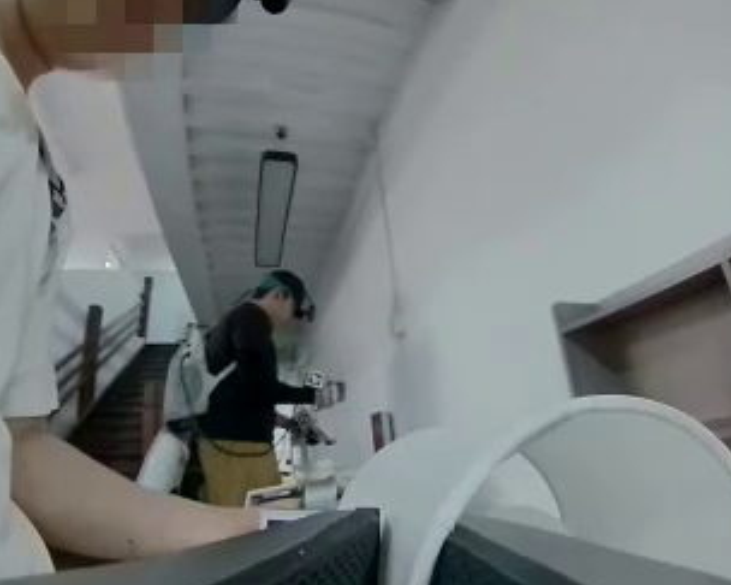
1. Say which is nearer to the lens: the point at (176, 316) or the point at (263, 145).
the point at (263, 145)
2. Say which is nearer to the lens: the point at (90, 367) or the point at (578, 30).
the point at (578, 30)
3. Say which is nearer to the lens: the point at (638, 294) or the point at (429, 176).
the point at (638, 294)
4. Compute the depth of the point at (313, 340) in camera coordinates. Roughly is fine.
about 4.1 m
5. So how far is the point at (638, 294) from the point at (313, 340)? Roughly is fine.
about 3.9 m
6. distance from the point at (578, 30) to the point at (429, 176)? Roughly is fine.
about 0.9 m
